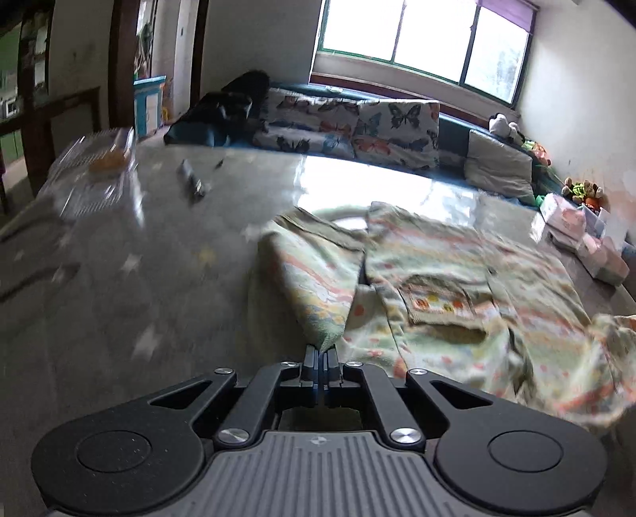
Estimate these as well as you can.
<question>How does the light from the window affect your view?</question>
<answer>The window is overexposed, and its light leaves bright reflections on the shiny tabletop.</answer>
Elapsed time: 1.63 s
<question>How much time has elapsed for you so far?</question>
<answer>1.63 seconds have elapsed.</answer>
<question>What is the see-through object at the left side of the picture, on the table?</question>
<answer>A clear plastic container</answer>
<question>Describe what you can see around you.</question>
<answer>My black gripper is holding part of a pale, multicoloured patterned garment that lies on a shiny grey table with a star pattern. A clear plastic container and a small dark object are also on the table. Behind it are a dark blue sofa with butterfly-patterned cushions, some soft toys and a bright window.</answer>
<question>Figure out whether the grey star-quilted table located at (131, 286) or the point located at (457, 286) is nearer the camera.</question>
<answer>The grey star-quilted table.</answer>
